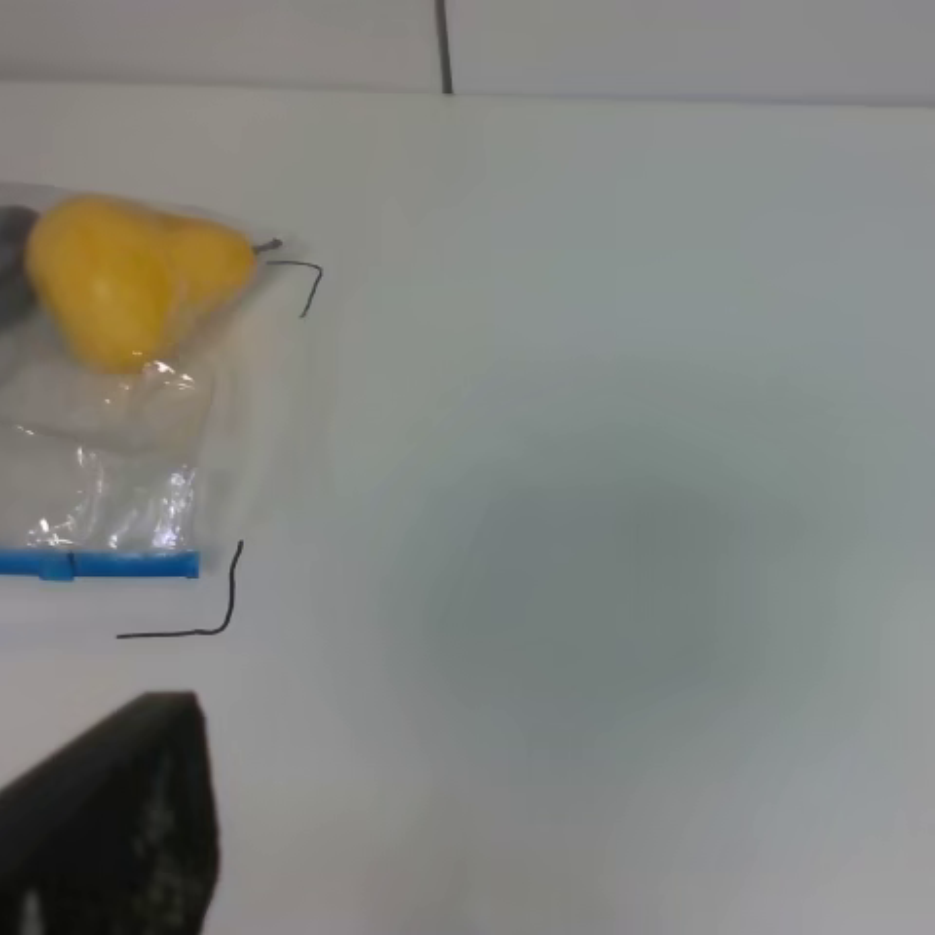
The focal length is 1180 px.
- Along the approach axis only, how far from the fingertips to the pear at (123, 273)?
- around 15.5 in
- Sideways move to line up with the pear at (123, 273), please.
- left: 7.7 in
